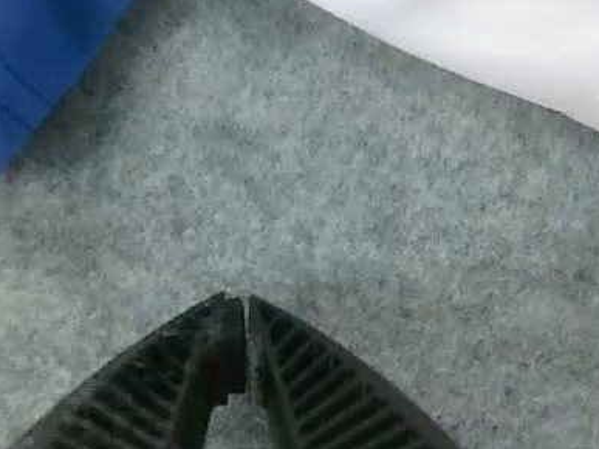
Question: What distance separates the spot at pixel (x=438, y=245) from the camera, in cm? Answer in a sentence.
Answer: The camera's distance to the spot at pixel (x=438, y=245) comes out to 13.8 cm.

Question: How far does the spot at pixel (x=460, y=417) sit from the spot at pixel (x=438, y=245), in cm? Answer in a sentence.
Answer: The distance of the spot at pixel (x=438, y=245) from the spot at pixel (x=460, y=417) is about 3.4 cm.

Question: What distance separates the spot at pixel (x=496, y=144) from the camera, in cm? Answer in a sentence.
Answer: The distance between the lens and the spot at pixel (x=496, y=144) is 14.0 cm.

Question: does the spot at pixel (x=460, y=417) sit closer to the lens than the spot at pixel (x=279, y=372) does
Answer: no

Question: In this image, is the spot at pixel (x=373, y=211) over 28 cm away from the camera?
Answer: no

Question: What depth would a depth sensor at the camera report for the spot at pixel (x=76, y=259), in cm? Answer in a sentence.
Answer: Looking through the camera, the spot at pixel (x=76, y=259) is about 12.9 cm away.

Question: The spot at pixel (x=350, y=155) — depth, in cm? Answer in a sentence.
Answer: In camera coordinates, the spot at pixel (x=350, y=155) has a depth of 13.6 cm.

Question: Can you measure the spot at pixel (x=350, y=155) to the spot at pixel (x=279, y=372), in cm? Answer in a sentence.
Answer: Between the spot at pixel (x=350, y=155) and the spot at pixel (x=279, y=372), the distance is 4.8 cm.

